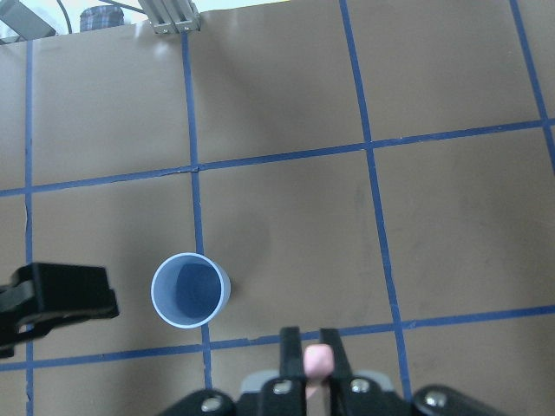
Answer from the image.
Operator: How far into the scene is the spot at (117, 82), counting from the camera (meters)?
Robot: 0.595 meters
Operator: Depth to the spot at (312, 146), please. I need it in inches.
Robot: 21.9 inches
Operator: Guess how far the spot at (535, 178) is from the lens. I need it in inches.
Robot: 20.6 inches
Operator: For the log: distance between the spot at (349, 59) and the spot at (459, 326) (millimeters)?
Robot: 386 millimeters
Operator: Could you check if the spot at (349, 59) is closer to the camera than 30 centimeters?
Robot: no
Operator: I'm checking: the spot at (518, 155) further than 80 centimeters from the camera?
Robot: no
